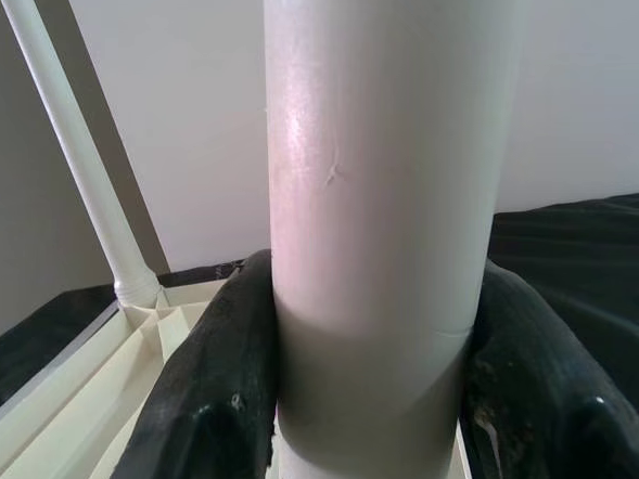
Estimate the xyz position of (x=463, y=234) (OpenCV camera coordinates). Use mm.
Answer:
(20, -1, 62)

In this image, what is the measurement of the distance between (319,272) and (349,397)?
21 mm

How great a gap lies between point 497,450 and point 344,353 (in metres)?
0.025

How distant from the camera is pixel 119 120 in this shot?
23.08 inches

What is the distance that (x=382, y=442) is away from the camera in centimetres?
7.2

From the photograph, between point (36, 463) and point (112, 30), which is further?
point (112, 30)

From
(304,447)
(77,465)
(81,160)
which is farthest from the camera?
(81,160)

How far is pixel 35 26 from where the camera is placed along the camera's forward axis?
0.464 m

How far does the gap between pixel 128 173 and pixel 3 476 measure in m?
0.384

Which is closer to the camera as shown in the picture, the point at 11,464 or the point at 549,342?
the point at 549,342

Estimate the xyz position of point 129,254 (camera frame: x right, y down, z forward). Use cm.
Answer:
(-24.5, 1.8, 57.3)

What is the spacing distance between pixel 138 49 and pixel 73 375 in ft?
1.263

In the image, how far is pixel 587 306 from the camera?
16.27 inches

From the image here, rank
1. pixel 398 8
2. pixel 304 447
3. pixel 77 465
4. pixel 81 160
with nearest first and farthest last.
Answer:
pixel 398 8, pixel 304 447, pixel 77 465, pixel 81 160

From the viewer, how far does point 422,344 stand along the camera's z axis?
64mm

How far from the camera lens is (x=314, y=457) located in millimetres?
77

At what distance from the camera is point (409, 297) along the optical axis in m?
0.062

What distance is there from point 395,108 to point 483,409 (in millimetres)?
44

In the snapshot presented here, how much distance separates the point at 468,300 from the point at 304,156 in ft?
0.107

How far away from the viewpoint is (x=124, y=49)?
0.544 m

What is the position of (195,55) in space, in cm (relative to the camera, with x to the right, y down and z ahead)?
(-14.9, -22.3, 52.9)

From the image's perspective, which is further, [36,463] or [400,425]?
[36,463]

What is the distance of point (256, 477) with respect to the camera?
6.3cm
